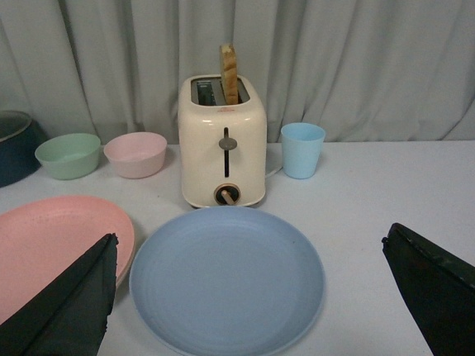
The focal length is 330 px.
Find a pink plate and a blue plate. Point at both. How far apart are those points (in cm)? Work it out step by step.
Pink plate: at (25, 261), depth ≈ 42.8 cm
Blue plate: at (227, 278), depth ≈ 39.7 cm
Difference in the image plane ≈ 26.4 cm
Depth difference = 42.8 - 39.7 = 3.1 cm
Total distance = √(difference in the image plane² + depth difference²) = √(26.4² + 3.1²) = 26.6 cm
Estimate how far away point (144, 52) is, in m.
0.579
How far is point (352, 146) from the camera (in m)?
0.689
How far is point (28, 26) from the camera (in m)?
0.554
